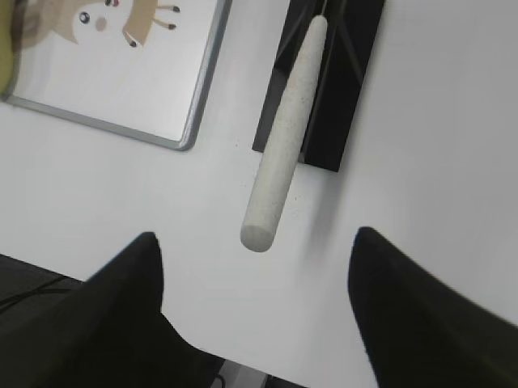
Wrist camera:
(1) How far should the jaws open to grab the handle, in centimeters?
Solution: about 1.8 cm
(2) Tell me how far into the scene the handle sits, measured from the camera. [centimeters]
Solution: about 21.2 cm
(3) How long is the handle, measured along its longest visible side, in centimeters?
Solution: about 13.7 cm
